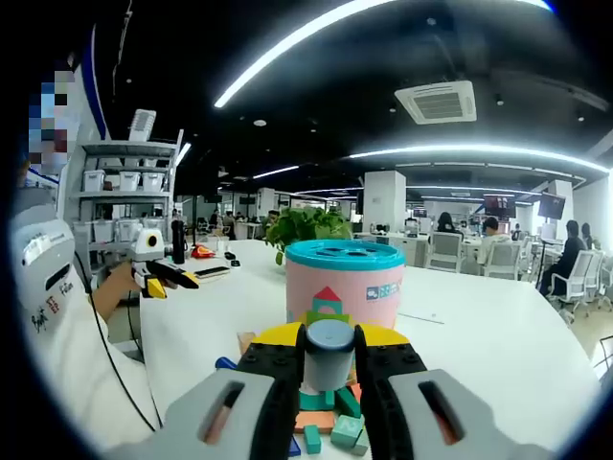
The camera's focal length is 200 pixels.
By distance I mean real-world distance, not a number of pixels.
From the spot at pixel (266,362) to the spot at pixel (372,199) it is 5.73 m.
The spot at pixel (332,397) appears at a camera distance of 0.20 m.
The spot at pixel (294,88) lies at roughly 2.17 m from the camera.
